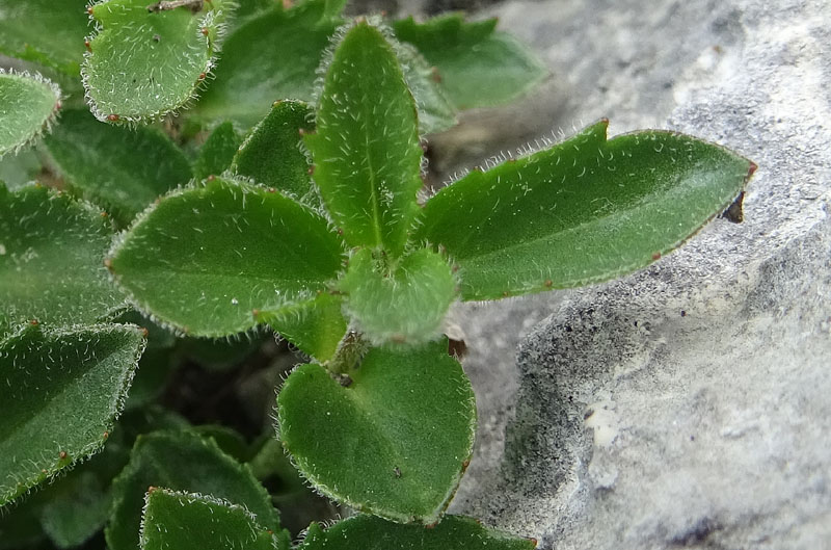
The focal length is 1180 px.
Operator: Find the true width of the rosette of leaves at 397,269. No need to be exact.
Robot: 3 centimetres
Operator: how far away is the rosette of leaves at 397,269 from the camera in this shot
No need to be exact.
Robot: 7 centimetres
Operator: Quick question, how long is the green leaf at 582,211? No need to be exact.
Robot: 2 centimetres
Operator: Estimate how far from the lens the green leaf at 582,211 is. No need to be exact.
Robot: 7 centimetres
